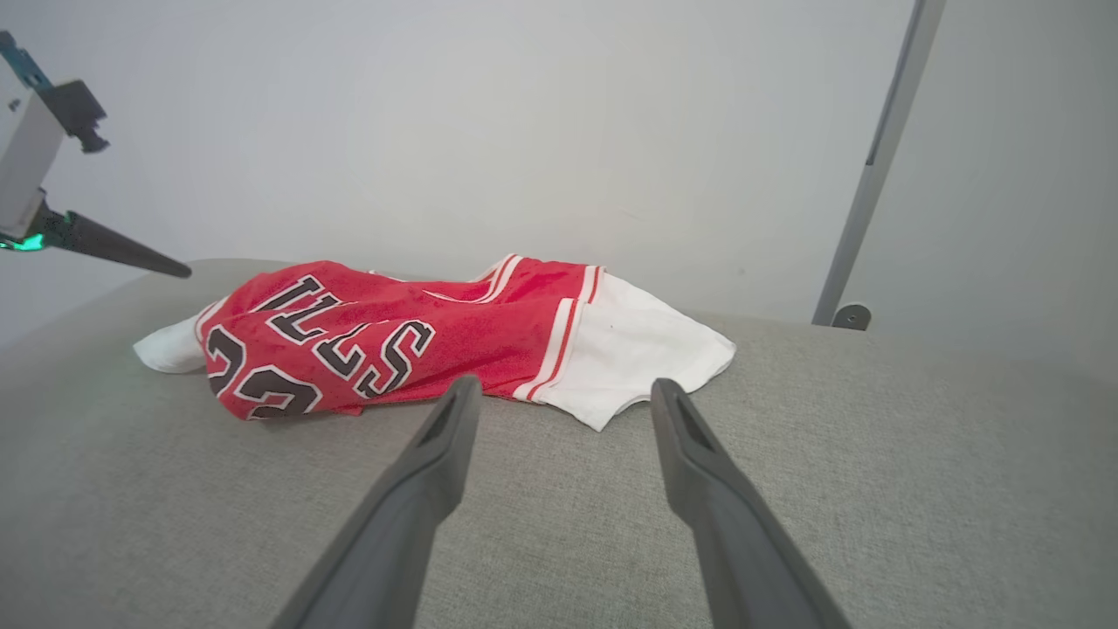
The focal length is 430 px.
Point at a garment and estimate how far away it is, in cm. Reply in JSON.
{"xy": [332, 337], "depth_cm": 26.3}
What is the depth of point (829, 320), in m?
0.606
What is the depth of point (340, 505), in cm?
23.8
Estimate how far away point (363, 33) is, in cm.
51.7
